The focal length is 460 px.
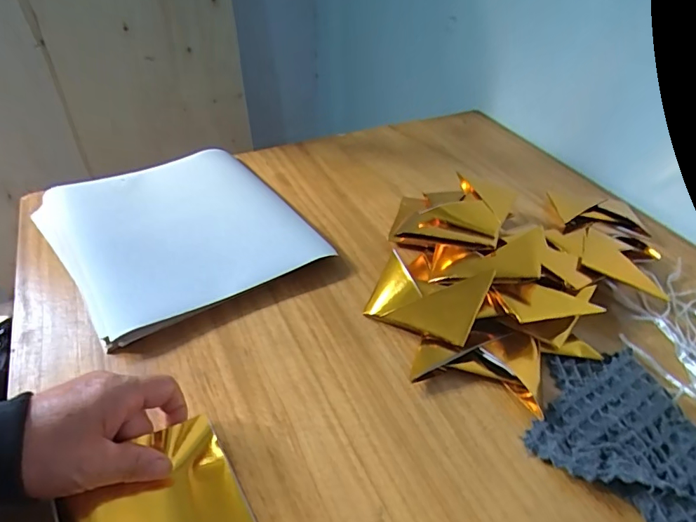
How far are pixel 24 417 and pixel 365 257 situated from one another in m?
0.312

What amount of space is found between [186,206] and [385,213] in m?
0.222

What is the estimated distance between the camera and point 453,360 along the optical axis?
14.73 inches

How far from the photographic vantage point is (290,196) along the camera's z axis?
54.8 centimetres

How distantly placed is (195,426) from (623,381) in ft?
1.059

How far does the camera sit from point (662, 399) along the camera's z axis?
340mm

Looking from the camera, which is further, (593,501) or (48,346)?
(48,346)

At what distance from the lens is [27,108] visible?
2.941ft

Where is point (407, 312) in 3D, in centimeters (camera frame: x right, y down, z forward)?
(5.1, 4.5, 40.0)

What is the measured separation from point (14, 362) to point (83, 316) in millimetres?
59

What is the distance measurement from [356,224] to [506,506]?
31.4 centimetres

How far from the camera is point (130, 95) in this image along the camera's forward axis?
3.182 ft

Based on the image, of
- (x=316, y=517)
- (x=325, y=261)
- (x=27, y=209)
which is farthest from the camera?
(x=27, y=209)

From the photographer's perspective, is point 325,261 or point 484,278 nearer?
point 484,278

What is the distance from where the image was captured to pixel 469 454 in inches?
12.75

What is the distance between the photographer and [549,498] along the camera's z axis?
0.997 feet

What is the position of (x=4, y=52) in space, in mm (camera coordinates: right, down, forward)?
(-616, -373, 828)

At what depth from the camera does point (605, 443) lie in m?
0.323

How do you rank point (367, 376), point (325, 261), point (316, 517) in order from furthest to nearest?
1. point (325, 261)
2. point (367, 376)
3. point (316, 517)

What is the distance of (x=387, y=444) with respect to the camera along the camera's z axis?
0.328 metres

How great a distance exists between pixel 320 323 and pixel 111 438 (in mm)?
181

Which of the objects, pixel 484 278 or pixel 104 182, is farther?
pixel 104 182

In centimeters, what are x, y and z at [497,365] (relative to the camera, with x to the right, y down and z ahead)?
(11.7, 8.3, 36.4)
